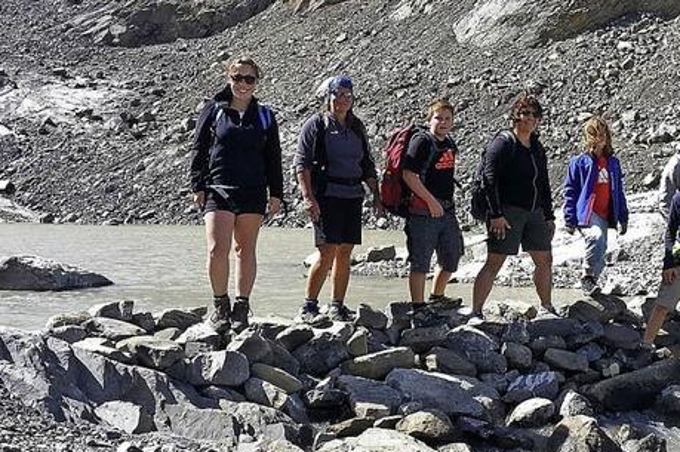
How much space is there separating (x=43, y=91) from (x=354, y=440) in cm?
3979

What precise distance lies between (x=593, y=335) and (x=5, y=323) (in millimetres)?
5286

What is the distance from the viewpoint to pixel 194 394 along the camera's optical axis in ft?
21.7

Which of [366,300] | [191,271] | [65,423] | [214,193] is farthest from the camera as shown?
[191,271]

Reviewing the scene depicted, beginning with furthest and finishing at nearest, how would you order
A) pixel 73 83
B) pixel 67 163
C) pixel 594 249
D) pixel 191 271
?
pixel 73 83 > pixel 67 163 > pixel 191 271 > pixel 594 249

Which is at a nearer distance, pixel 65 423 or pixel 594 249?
pixel 65 423

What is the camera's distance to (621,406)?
781 cm

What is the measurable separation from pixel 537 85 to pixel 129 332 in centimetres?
2550

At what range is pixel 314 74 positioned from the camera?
37894 millimetres

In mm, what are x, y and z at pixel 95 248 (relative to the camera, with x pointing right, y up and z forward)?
(-4968, -456, 20595)

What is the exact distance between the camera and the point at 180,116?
37.5 m

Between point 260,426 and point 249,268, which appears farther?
point 249,268

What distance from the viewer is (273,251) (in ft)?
64.9

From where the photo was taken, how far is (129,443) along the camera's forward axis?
201 inches

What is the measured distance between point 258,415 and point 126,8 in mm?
44930

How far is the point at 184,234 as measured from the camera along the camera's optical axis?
2441cm

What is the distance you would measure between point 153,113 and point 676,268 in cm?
3236

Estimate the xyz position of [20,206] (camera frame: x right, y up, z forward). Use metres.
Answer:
(-10.33, 0.61, 32.83)

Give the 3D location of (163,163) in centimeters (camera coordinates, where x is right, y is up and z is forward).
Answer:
(-568, 200, 3264)

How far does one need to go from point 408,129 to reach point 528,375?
219cm

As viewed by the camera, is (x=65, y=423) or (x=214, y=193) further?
(x=214, y=193)

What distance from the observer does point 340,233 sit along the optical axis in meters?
7.87

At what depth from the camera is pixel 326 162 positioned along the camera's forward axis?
781cm
